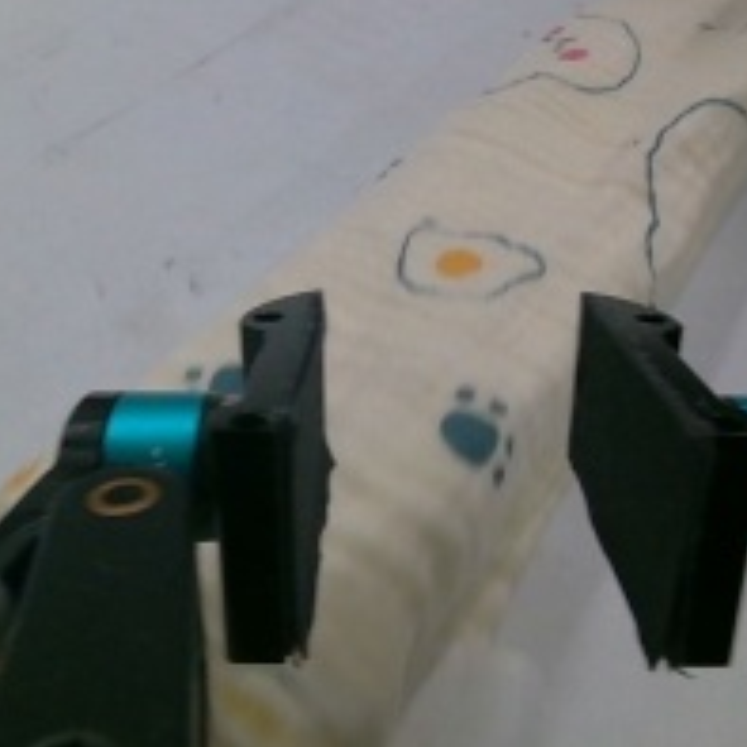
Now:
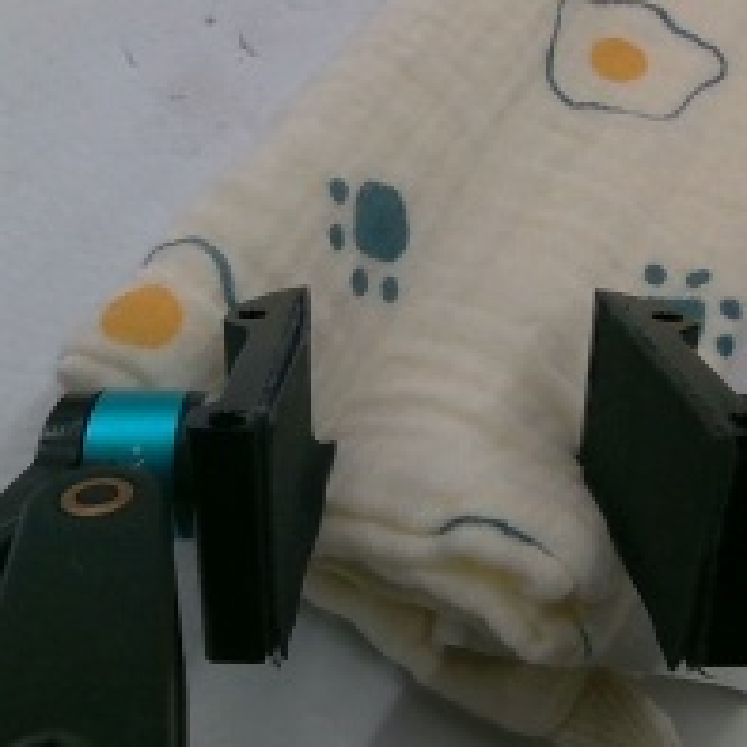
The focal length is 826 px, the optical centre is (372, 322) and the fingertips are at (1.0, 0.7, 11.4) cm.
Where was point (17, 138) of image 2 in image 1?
[1, 353]
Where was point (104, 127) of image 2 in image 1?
[71, 349]
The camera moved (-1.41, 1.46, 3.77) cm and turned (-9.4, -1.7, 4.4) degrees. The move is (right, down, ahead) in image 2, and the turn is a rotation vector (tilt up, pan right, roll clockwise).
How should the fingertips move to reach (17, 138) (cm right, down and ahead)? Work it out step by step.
Match in image 1: (1, 353)
Lens distortion: small
With the camera's turn undone = (1, 353) rotated by (9.4, 1.7, -4.4) degrees = (27, 245)
Shift in y = 245 - 138 = 107 px
Pixels from centre = 245 - 322 = -77 px
Depth = (focal length · move down - pixels from centre · move ahead) / shift = (826 · 1.46 - (-77) · 3.77) / 107 = (1205.96 - (-290.29)) / 107 = 1496.25 / 107 = 14.0 cm
Right of the camera = (x - centre x) · depth / focal length = (17 - 372) · 14.0 / 826 = -6.0 cm
Down from the camera = (y - centre y) · depth / focal length = (138 - 322) · 14.0 / 826 = -3.1 cm
Offset = (right, down, depth) - fingertips = (-6.0, -3.1, 14.0) - (1.0, 0.7, 11.4) = (-7.0, -3.8, 2.6) cm
Between the fingers? no
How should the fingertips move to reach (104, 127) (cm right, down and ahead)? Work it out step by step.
Match in image 1: (71, 349)
Lens distortion: small
With the camera's turn undone = (71, 349) rotated by (9.4, 1.7, -4.4) degrees = (95, 236)
Shift in y = 236 - 127 = 109 px
Pixels from centre = 236 - 322 = -86 px
Depth = (focal length · move down - pixels from centre · move ahead) / shift = (826 · 1.46 - (-86) · 3.77) / 109 = (1205.96 - (-324.22)) / 109 = 1530.18 / 109 = 14.0 cm
Right of the camera = (x - centre x) · depth / focal length = (104 - 372) · 14.0 / 826 = -4.5 cm
Down from the camera = (y - centre y) · depth / focal length = (127 - 322) · 14.0 / 826 = -3.3 cm
Offset = (right, down, depth) - fingertips = (-4.5, -3.3, 14.0) - (1.0, 0.7, 11.4) = (-5.5, -4.0, 2.6) cm
Between the fingers? no
